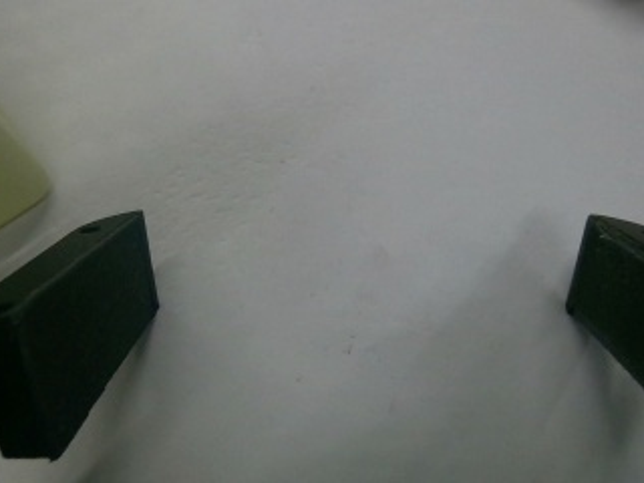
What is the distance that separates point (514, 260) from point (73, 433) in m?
0.093

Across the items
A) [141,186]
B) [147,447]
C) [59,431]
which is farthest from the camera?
[141,186]

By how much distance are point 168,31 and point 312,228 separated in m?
0.079

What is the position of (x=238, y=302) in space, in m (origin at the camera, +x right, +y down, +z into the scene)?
(-0.018, 0.014, 0.097)

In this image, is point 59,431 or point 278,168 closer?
point 59,431

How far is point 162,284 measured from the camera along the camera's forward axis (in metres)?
0.099

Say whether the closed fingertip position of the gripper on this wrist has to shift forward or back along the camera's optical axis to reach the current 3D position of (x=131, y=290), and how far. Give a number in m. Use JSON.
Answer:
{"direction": "back", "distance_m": 0.027}

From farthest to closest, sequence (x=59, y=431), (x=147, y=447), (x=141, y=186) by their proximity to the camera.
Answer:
(x=141, y=186) > (x=147, y=447) > (x=59, y=431)

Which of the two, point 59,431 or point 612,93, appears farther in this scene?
point 612,93

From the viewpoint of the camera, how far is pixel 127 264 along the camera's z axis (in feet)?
0.262

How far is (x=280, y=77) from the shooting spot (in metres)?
0.124

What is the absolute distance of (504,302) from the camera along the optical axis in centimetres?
9.7

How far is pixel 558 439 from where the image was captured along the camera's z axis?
8.5 centimetres

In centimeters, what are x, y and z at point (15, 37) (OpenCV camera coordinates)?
(-9.0, -6.0, 13.1)

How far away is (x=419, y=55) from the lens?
0.422 ft

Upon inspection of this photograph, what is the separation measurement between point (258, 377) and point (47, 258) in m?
0.045

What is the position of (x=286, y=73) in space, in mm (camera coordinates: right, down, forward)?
(-10, -48, 125)

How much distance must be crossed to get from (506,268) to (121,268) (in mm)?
81

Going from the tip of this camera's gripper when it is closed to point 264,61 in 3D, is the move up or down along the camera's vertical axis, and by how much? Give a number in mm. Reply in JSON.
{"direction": "up", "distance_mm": 48}

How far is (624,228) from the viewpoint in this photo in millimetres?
74

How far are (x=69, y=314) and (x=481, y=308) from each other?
0.079 metres

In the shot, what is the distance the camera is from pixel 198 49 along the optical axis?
0.423 ft

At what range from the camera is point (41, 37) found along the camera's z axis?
0.429 feet

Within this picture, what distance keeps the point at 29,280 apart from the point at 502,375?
0.286 feet

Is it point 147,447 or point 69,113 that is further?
point 69,113

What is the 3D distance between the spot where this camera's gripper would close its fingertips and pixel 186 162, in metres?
0.046

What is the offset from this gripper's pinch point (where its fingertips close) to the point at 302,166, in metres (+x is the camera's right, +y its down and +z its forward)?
(-0.013, -0.015, 0.004)
